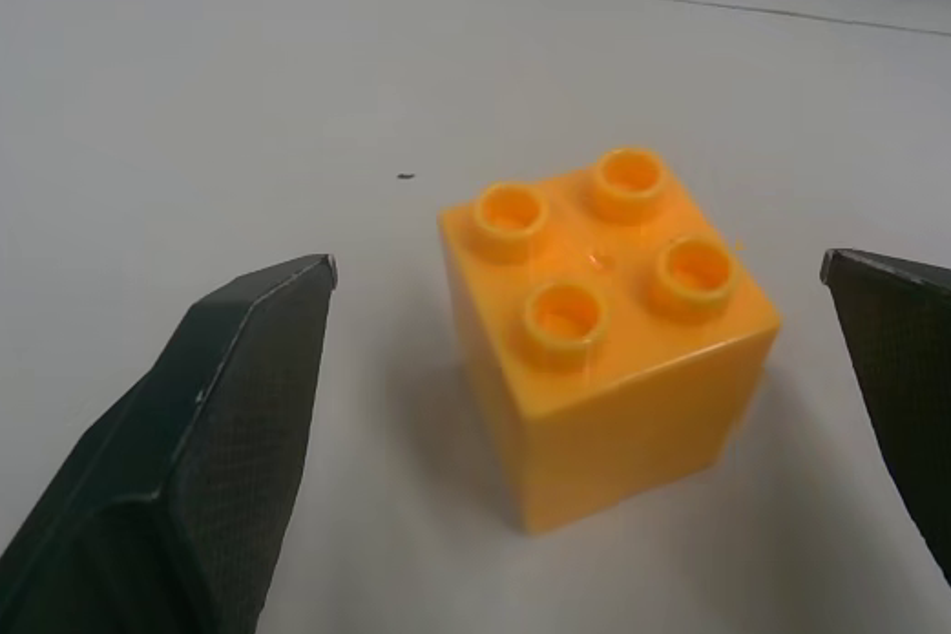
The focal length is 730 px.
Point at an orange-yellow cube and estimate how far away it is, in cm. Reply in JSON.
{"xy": [617, 331], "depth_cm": 8.9}
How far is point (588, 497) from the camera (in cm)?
10.2
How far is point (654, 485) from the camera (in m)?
0.108
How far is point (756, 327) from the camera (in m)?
0.087
